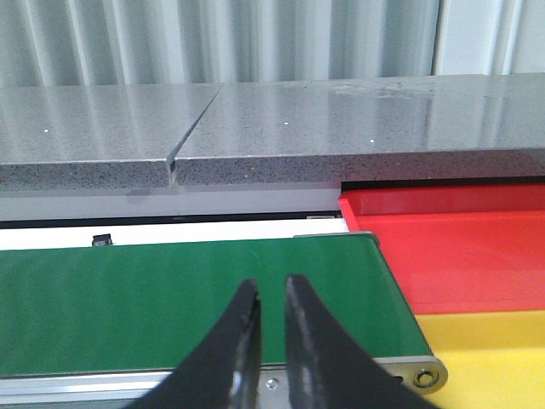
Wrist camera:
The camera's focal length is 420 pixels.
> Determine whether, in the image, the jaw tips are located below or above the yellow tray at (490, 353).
Above
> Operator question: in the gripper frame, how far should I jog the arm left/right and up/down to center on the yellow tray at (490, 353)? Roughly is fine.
Right: 17 cm and down: 16 cm
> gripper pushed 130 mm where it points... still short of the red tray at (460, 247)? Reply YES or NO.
YES
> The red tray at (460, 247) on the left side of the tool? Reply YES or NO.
NO
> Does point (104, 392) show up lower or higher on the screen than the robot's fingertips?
Lower
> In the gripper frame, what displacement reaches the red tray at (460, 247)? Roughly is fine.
Right: 21 cm, down: 15 cm and forward: 32 cm
